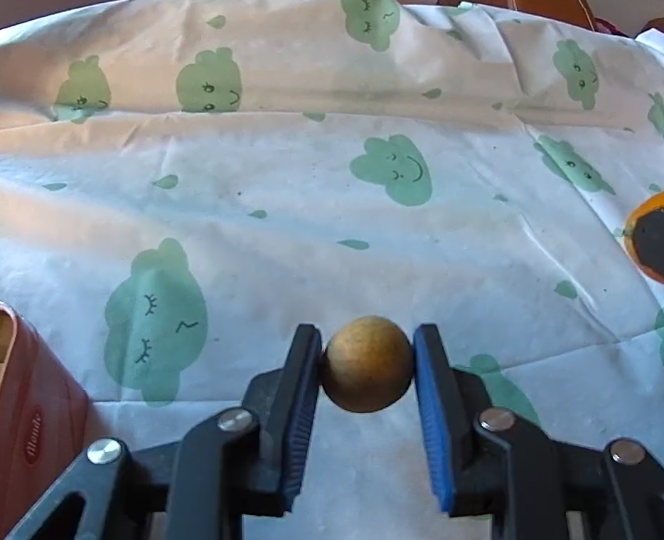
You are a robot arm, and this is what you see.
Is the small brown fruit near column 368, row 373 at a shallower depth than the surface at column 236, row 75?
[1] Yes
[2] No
[1]
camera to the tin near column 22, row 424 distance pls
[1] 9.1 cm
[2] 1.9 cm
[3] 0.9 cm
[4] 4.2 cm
[1]
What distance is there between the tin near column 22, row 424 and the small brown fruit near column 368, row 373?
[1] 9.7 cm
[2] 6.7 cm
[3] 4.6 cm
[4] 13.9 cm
[1]
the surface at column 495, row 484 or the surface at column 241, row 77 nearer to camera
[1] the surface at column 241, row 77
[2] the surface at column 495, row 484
[2]
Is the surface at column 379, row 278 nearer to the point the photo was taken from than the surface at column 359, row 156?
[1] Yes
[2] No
[1]
